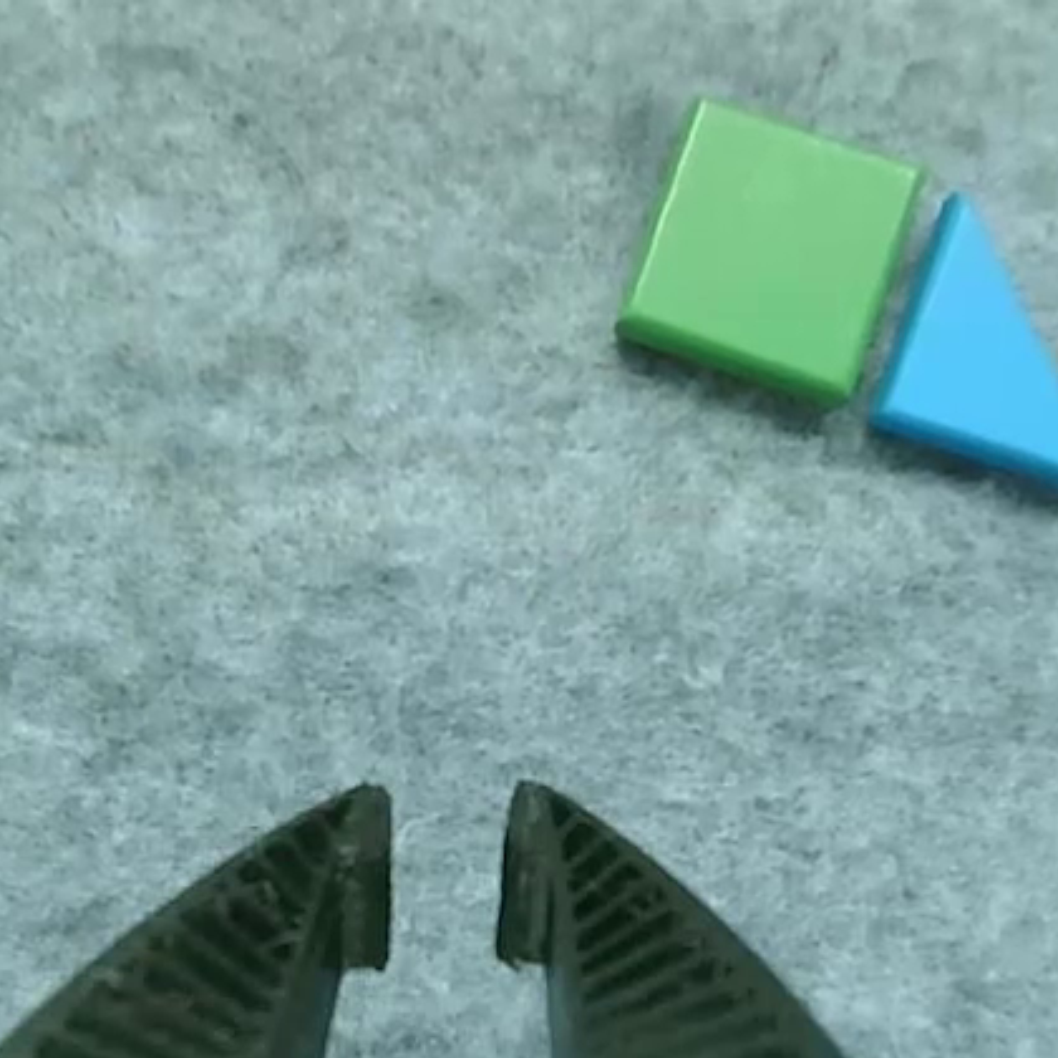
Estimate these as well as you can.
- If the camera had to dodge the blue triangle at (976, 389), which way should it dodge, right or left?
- left
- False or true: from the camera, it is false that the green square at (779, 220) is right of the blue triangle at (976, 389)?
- true
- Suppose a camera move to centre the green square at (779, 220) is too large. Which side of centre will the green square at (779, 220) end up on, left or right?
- left
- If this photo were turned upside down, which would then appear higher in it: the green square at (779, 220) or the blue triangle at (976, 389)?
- the blue triangle
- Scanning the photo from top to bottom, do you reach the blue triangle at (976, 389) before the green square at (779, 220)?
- no
